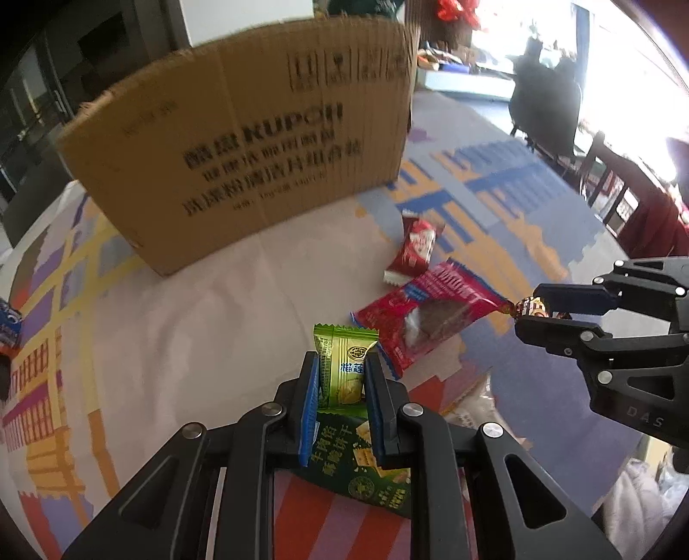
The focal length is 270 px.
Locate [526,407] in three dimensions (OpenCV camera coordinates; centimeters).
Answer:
(12.5, 7.7, 13.4)

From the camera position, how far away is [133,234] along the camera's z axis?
13.6cm

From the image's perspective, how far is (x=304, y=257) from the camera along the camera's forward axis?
0.634 ft

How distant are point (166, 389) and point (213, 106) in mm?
180

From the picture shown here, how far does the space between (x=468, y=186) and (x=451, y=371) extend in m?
0.19

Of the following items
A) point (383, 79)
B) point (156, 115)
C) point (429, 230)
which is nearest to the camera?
point (156, 115)

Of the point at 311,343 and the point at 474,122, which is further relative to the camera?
the point at 474,122

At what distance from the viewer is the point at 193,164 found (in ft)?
0.41

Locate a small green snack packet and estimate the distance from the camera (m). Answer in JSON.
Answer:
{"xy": [345, 371], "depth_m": 0.118}

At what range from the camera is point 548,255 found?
0.19m

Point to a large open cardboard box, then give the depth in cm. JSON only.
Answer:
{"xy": [241, 164], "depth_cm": 14.4}

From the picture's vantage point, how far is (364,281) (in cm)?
18.3

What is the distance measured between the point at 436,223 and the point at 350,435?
0.516ft

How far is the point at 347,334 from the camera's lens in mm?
127

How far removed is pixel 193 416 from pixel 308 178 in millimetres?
184

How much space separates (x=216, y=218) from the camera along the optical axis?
0.17 m

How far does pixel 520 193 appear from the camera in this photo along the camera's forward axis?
0.754 ft

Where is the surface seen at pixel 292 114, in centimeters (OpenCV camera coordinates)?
(-2.9, -10.6, 13.0)

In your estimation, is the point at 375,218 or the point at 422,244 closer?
the point at 422,244
